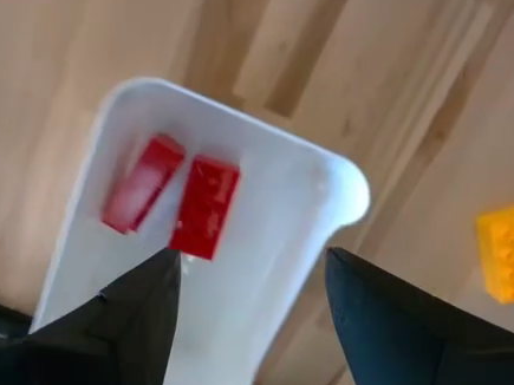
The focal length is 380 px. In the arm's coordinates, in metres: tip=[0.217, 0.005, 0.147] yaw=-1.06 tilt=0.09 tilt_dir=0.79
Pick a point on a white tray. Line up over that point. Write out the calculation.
White tray: pixel (308, 203)
Going straight down, the gripper lands at: (244, 166)
Offset right in the image ≈ 0.047 m
Offset up in the image ≈ -0.027 m
Image right, in the arm's axes = (cos(yaw), sin(yaw)) = (cos(-1.06), sin(-1.06)) = (0.489, -0.872)
Image up, in the arm's axes = (-sin(yaw), cos(yaw)) = (0.872, 0.489)
Move = offset right × image right + offset up × image up = 0.047 × (0.489, -0.872) + (-0.027) × (0.872, 0.489) = (-0.001, -0.054) m
Target = tip + move = (0.217, 0.005) + (-0.001, -0.054) = (0.216, -0.049) m
Distance to move = √((-0.001)² + (-0.054)²) = 0.054 m
Lined up already (within 0.02 m)? 0.054 ≥ 0.02, so no
